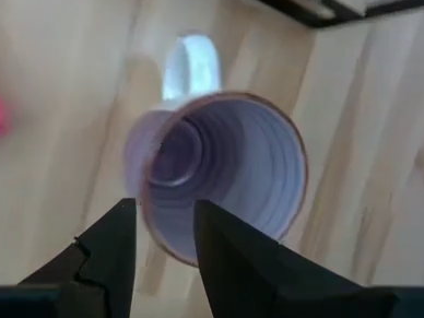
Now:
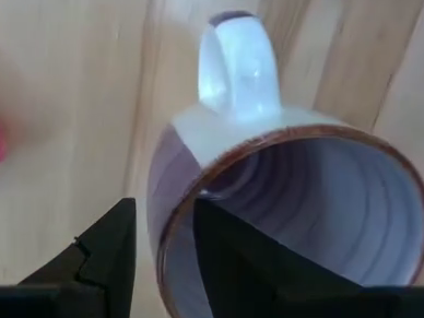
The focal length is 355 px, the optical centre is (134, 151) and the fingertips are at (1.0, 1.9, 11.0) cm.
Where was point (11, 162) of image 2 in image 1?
[3, 142]
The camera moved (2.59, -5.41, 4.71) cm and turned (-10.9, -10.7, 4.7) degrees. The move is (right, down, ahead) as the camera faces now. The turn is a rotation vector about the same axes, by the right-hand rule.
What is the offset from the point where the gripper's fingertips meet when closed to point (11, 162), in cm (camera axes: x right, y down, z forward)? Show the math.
Same point in image 1: (3, 142)
Lens distortion: small
Without the rotation = (3, 142) rotated by (10.9, 10.7, -4.7) degrees = (70, 83)
Shift in y = 83 - 162 = -79 px
Pixels from centre = 83 - 151 = -68 px
Depth = (focal length · move down - pixels from centre · move ahead) / shift = (355 · (-5.41) - (-68) · 4.71) / (-79) = (-1920.55 - (-320.28)) / (-79) = -1600.27 / (-79) = 20.3 cm
Right of the camera = (x - centre x) · depth / focal length = (11 - 134) · 20.3 / 355 = -7.0 cm
Down from the camera = (y - centre y) · depth / focal length = (162 - 151) · 20.3 / 355 = 0.6 cm
From the fingertips = (right, down, depth) - fingertips = (-7.0, 0.6, 20.3) - (1.0, 1.9, 11.0) = (-8.0, -1.3, 9.3) cm
Is that point where the fingertips would close? no
